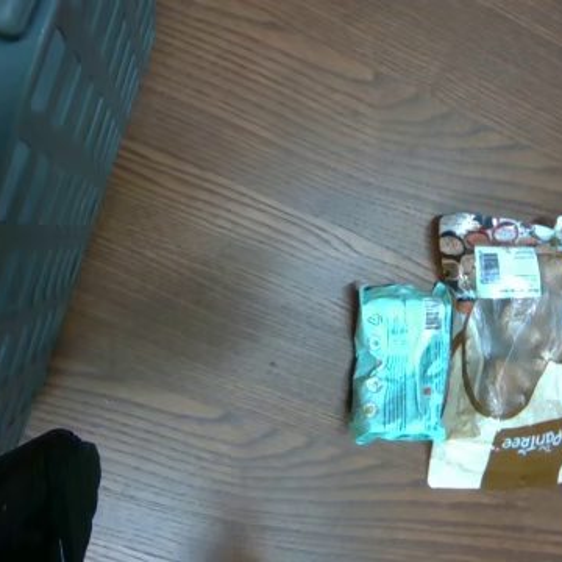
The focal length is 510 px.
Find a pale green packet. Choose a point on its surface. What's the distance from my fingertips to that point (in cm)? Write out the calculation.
Where the fingertips would meet: pixel (327, 462), depth: about 9.5 cm
Pale green packet: pixel (405, 313), depth: about 38.1 cm
Forward = object depth - fingertip depth = 38.1 - 9.5 = 28.6 cm
Right of the fingertips: about 5.5 cm
Down from the fingertips: about -1.1 cm
Distance = sqrt(forward^2 + right^2 + down^2) = sqrt(28.6^2 + 5.5^2 + (-1.1)^2) = 29.1 cm
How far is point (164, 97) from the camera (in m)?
0.362
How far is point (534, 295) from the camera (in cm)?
38.6
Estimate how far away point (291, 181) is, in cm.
38.3
